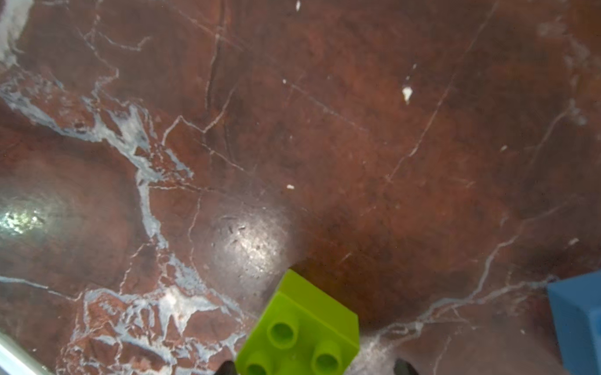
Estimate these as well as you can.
depth to pixel (355, 306) = 4.3 inches
viewer distance to pixel (211, 326) = 4.6 inches
depth of pixel (154, 35) = 4.3 inches
measured depth of pixel (234, 120) = 4.2 inches
